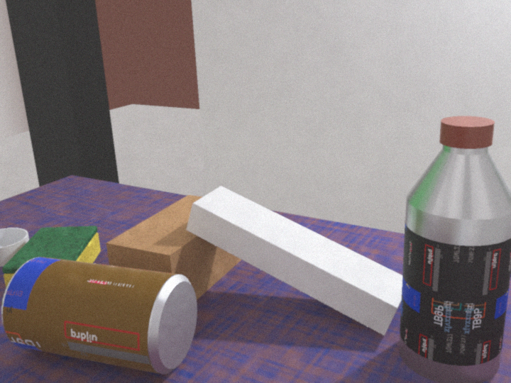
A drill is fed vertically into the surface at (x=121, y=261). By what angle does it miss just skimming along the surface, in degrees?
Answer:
0
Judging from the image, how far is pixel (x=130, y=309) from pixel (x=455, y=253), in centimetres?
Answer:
20.1
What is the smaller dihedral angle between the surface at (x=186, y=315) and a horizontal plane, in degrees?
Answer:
90
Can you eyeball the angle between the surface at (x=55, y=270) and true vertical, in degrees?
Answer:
80
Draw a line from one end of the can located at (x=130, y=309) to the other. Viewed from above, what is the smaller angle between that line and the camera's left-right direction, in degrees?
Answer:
19
